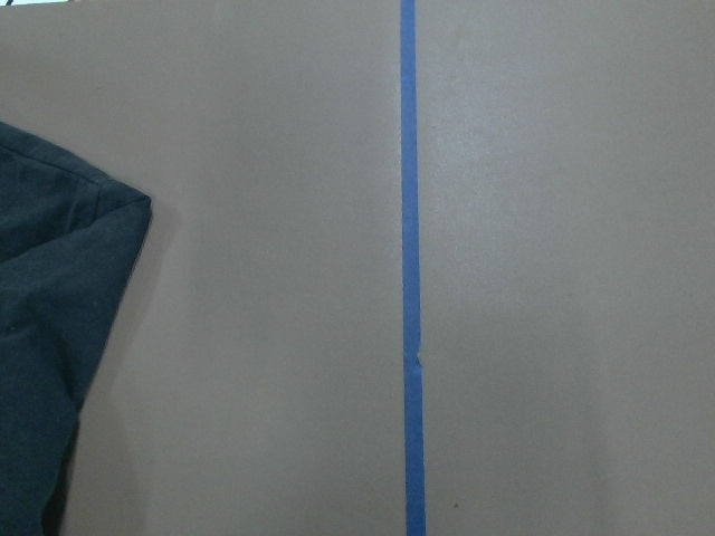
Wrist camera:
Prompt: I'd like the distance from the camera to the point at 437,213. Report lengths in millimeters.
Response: The point at 437,213 sits about 315mm away.

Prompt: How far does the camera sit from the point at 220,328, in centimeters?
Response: Close to 30.5cm.

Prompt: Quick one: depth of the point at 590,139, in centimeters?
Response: That's 32.2cm.

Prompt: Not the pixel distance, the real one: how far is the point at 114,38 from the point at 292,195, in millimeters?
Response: Roughly 189mm in a straight line.

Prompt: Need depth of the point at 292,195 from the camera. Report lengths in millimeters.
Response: Roughly 327mm.

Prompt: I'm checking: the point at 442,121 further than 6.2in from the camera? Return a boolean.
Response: true

